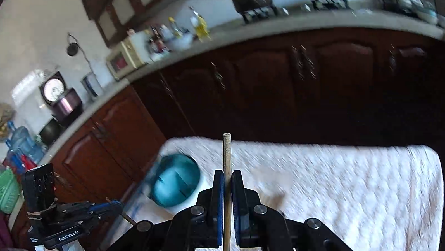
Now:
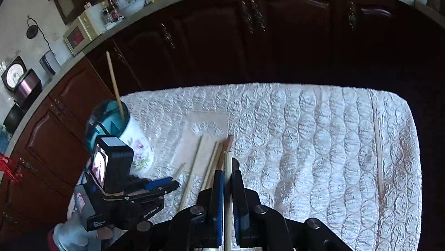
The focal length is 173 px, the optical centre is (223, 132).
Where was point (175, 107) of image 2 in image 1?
[241, 163]
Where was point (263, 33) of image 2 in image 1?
[312, 80]
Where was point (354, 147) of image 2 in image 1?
[393, 204]
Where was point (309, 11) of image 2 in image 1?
[355, 57]
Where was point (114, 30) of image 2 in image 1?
[162, 64]
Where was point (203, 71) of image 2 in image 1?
[252, 113]
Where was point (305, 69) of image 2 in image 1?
[348, 115]
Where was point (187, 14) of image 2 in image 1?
[239, 57]
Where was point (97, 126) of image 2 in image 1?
[160, 175]
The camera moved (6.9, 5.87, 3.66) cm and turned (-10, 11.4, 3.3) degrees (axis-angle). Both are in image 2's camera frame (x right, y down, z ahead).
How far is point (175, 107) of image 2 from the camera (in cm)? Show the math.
Same point in image 1: (241, 163)
Lens distortion: small
With the camera's turn undone = (241, 163) rotated by (10, -11.4, -3.3) degrees = (207, 132)
Disparity in x = 207 - 175 = 32 px
Pixels from centre = 207 - 223 = -16 px
Depth = (focal length · move right - pixels from centre · move ahead) / disparity = (173 · 6.9 - (-16) · 3.66) / 32 = (1193.7 - (-58.56)) / 32 = 1252.26 / 32 = 39.1 cm
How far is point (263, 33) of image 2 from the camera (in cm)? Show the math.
Same point in image 1: (312, 80)
Lens distortion: too large to triangulate
Depth by eye ≈ 63.6 cm
